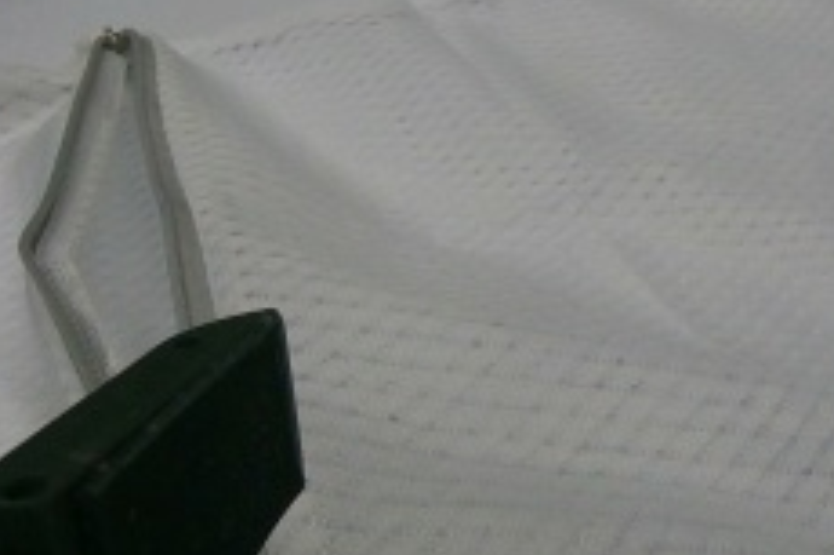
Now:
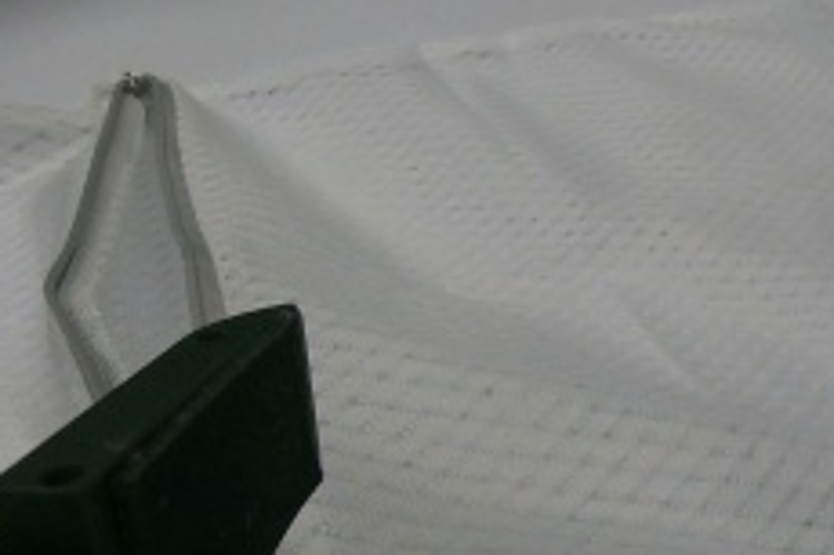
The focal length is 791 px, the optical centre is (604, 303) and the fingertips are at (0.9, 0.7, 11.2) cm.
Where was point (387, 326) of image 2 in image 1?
[371, 279]
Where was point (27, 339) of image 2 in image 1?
[12, 300]
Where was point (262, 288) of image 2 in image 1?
[243, 242]
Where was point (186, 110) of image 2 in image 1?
[168, 65]
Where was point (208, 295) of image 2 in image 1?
[187, 251]
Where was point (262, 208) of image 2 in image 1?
[245, 162]
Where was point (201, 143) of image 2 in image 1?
[183, 98]
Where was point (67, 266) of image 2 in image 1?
[43, 226]
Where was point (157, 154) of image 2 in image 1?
[138, 110]
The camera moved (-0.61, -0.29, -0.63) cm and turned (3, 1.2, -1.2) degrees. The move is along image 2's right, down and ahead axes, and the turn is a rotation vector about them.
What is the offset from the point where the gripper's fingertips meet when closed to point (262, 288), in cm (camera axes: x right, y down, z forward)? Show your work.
Same point in image 1: (243, 242)
Lens distortion: small
Corrected for the turn = (243, 242) rotated by (-3, -1.2, 1.2) degrees = (225, 275)
Disparity in x = 225 − 262 = -37 px
Pixels from centre = 225 − 604 = -379 px
Depth = (focal length × move right − pixels from centre × move ahead) ÷ disparity = (791 × (-0.61) − (-379) × (-0.63)) ÷ (-37) = (-482.51 − 238.77) ÷ (-37) = -721.28 ÷ (-37) = 19.5 cm
Right of the camera = (x − centre x) × depth ÷ focal length = (262 − 604) × 19.5 ÷ 791 = -8.4 cm
Down from the camera = (y − centre y) × depth ÷ focal length = (288 − 303) × 19.5 ÷ 791 = -0.4 cm
Offset = (right, down, depth) − fingertips = (-8.4, -0.4, 19.5) − (0.9, 0.7, 11.2) = (-9.3, -1.1, 8.3) cm
Between the fingers? no
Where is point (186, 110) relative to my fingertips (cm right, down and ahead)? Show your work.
Same point in image 1: (168, 65)
Lens distortion: small
Corrected for the turn = (168, 65) rotated by (-3, -1.2, 1.2) degrees = (157, 98)
Disparity in x = 157 − 186 = -29 px
Pixels from centre = 157 − 604 = -447 px
Depth = (focal length × move right − pixels from centre × move ahead) ÷ disparity = (791 × (-0.61) − (-447) × (-0.63)) ÷ (-29) = (-482.51 − 281.61) ÷ (-29) = -764.12 ÷ (-29) = 26.3 cm
Right of the camera ≈ -14.0 cm
Down from the camera ≈ -6.5 cm
Offset = (right, down, depth) − fingertips = (-14.0, -6.5, 26.3) − (0.9, 0.7, 11.2) = (-14.9, -7.2, 15.1) cm
Between the fingers? no
